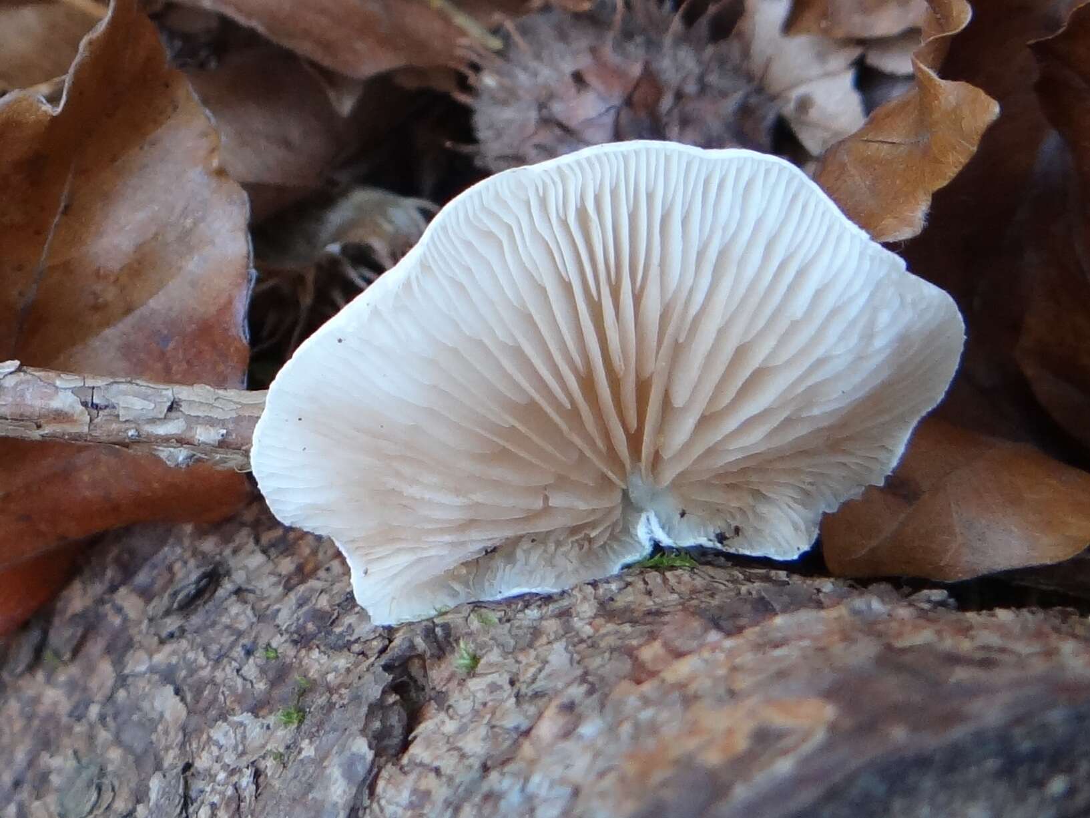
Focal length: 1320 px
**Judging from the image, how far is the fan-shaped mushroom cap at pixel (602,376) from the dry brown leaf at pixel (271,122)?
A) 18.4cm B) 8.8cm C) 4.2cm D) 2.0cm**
C

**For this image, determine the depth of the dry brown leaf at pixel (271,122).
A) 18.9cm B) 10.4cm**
B

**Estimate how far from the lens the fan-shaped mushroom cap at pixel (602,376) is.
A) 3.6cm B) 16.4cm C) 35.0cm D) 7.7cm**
D

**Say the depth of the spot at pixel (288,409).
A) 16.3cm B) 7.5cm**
B

